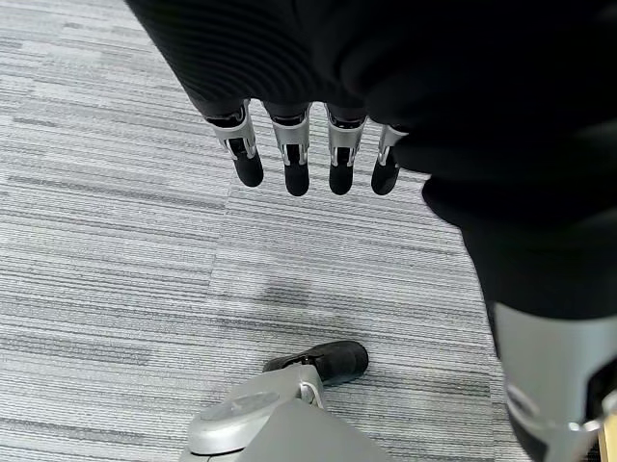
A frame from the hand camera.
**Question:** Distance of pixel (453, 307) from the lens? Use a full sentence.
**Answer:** The camera is separated from pixel (453, 307) by 595 mm.

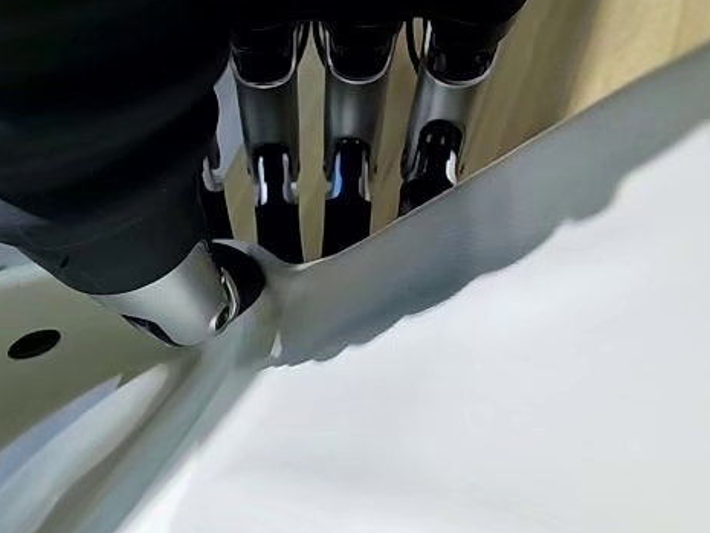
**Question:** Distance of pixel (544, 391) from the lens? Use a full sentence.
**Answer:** The camera is separated from pixel (544, 391) by 103 mm.

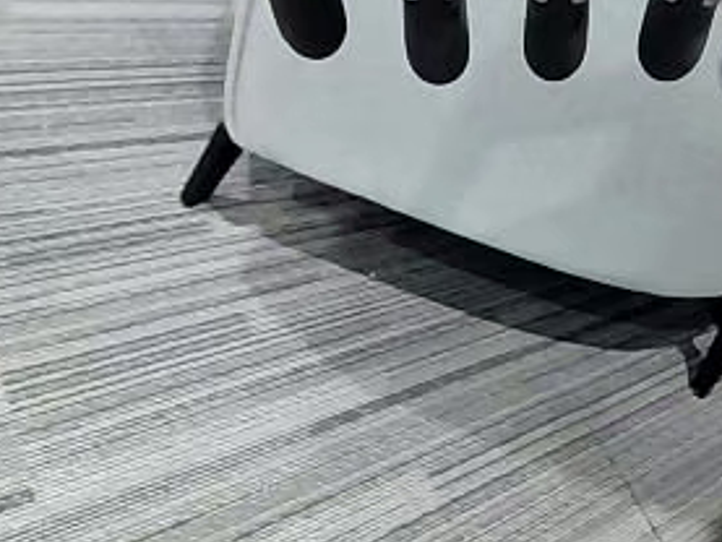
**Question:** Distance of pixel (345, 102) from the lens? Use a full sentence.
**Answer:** The camera is separated from pixel (345, 102) by 678 mm.

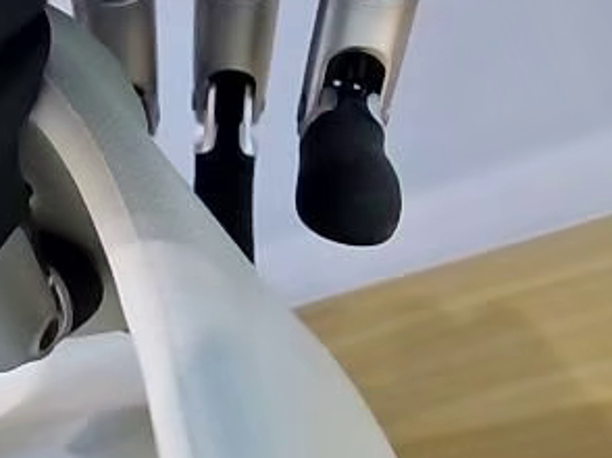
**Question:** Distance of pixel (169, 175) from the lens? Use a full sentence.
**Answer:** The camera is separated from pixel (169, 175) by 73 mm.

